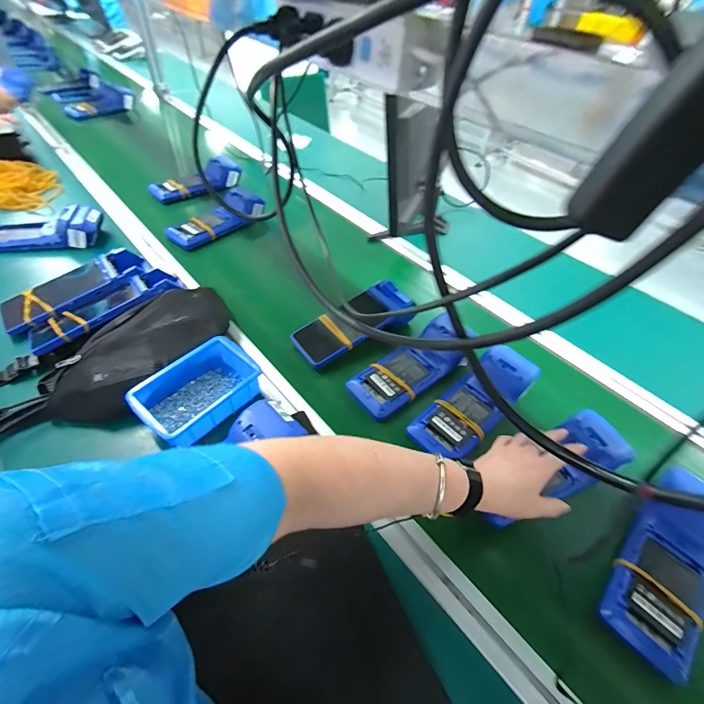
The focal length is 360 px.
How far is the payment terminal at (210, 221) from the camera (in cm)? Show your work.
Edges: (177, 246), (257, 195)
Real span ≈ 21.3 cm
Span in pixels = √((257 − 177)² + (246 − 195)²) = 95 px
Depth = focal length × real span ÷ span in pixels = 360 × 21.3 ÷ 95 = 80.7 cm
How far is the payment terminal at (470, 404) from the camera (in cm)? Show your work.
Edges: (425, 451), (521, 355)
Real span ≈ 19.6 cm
Span in pixels = √((521 − 425)² + (451 − 355)²) = 136 px
Depth = focal length × real span ÷ span in pixels = 360 × 19.6 ÷ 136 = 51.9 cm
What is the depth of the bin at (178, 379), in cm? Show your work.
Edges: (148, 427), (245, 353)
Real span ≈ 16.6 cm
Span in pixels = √((245 − 148)² + (427 − 353)²) = 122 px
Depth = focal length × real span ÷ span in pixels = 360 × 16.6 ÷ 122 = 49.0 cm
